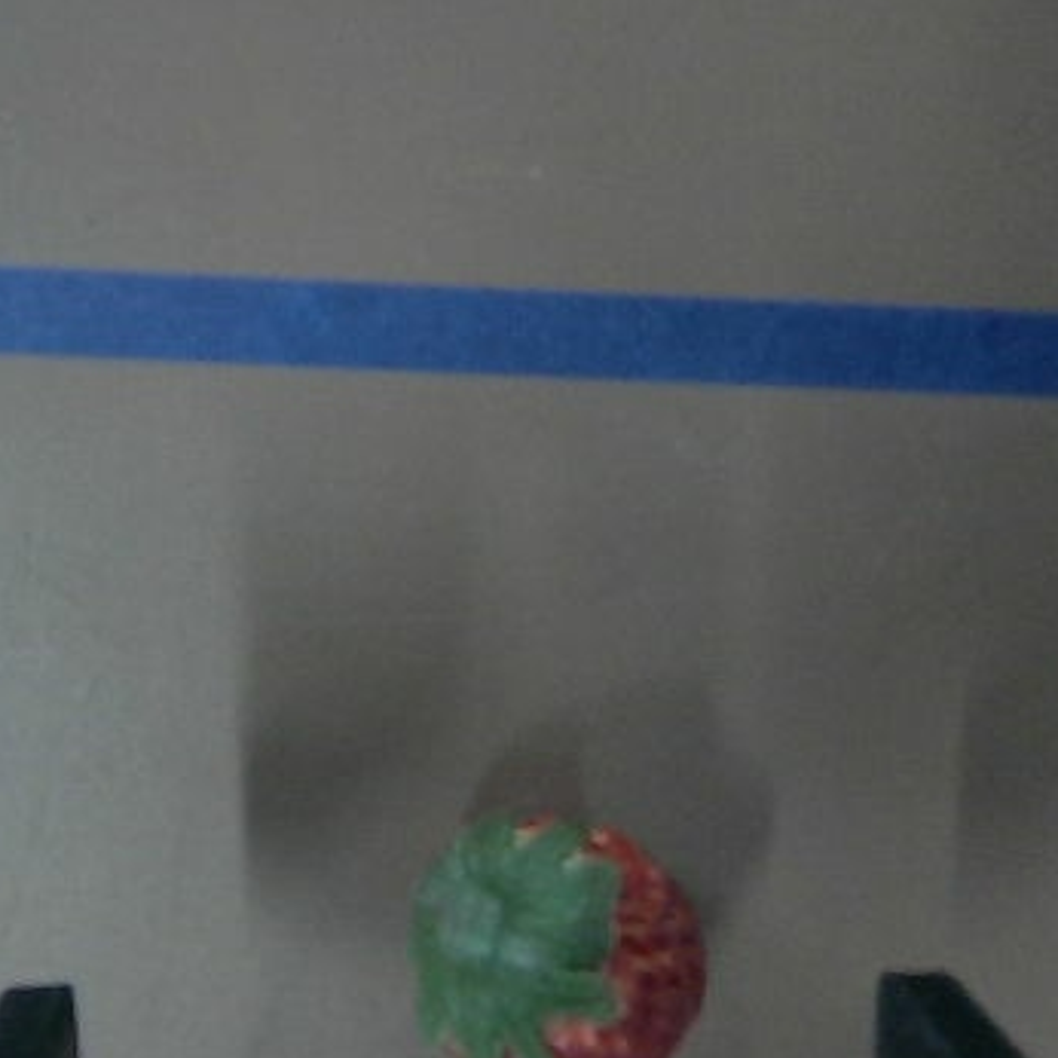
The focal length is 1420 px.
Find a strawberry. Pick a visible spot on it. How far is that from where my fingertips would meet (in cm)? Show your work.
Where the fingertips would meet: at (469, 1023), depth ≈ 16.0 cm
Strawberry: at (558, 943), depth ≈ 14.9 cm
Ahead = object depth − fingertip depth = 14.9 − 16.0 = -1.1 cm
Right of the fingertips ≈ 0.8 cm
Down from the fingertips ≈ -1.2 cm
Straight-line distance = √(ahead² + right² + down²) = √((-1.1)² + 0.8² + (-1.2)²) = 1.8 cm
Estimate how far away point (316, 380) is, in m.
0.163
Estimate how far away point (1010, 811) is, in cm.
17.5
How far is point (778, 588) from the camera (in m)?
0.169
